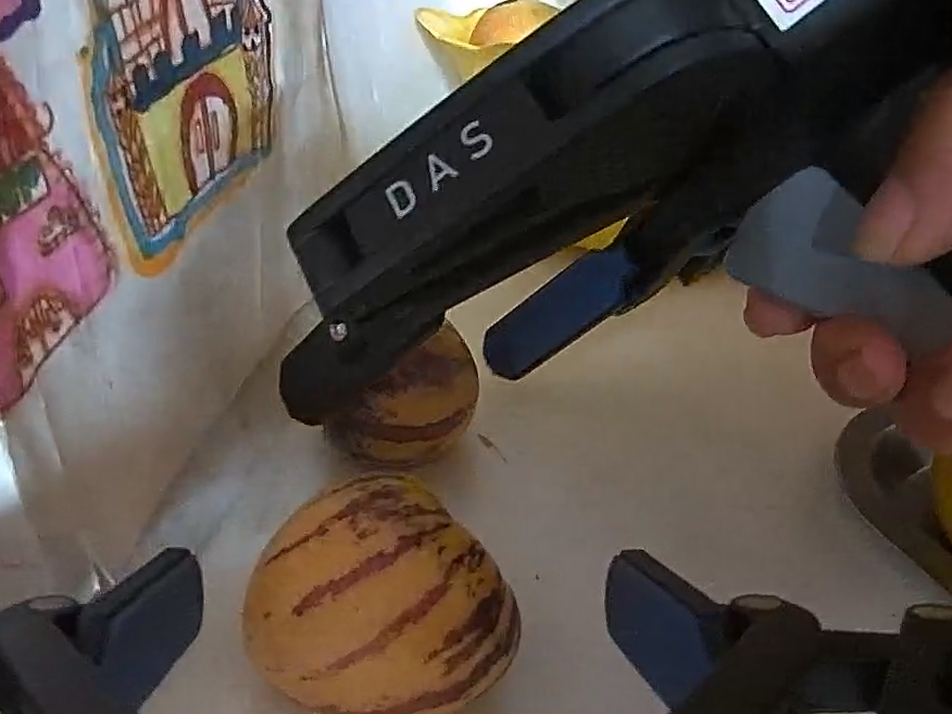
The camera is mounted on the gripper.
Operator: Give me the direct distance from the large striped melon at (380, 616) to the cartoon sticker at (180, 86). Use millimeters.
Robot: 124 mm.
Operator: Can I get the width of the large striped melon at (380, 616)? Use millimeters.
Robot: 46 mm.
